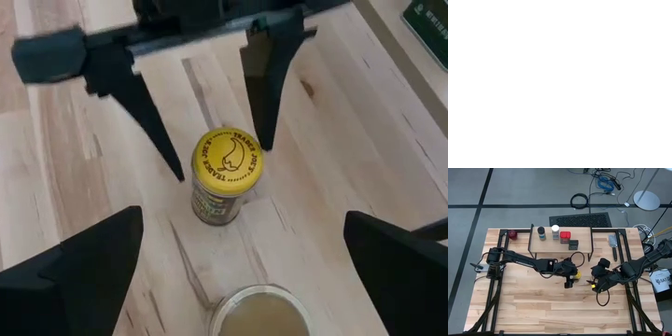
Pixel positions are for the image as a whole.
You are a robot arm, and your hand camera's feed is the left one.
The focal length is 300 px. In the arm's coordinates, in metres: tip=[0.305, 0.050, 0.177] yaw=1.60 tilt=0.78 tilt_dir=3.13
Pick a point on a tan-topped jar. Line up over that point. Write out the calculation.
Tan-topped jar: pixel (258, 315)
Going straight down, the gripper lands at: (220, 272)
Offset right in the image ≈ 0.015 m
Offset up in the image ≈ -0.033 m
Image right, in the arm's axes = (cos(yaw), sin(yaw)) = (cos(1.60), sin(1.60)) = (-0.029, 1.000)
Image up, in the arm's axes = (-sin(yaw), cos(yaw)) = (-1.000, -0.029)
Move = offset right × image right + offset up × image up = 0.015 × (-0.029, 1.000) + (-0.033) × (-1.000, -0.029) = (0.033, 0.016) m
Goal = tip + move = (0.305, 0.050) + (0.033, 0.016) = (0.338, 0.066) m
Distance to move = √(0.033² + 0.016²) = 0.037 m
Lined up before moving (within 0.02 m)? 0.037 ≥ 0.02, so no
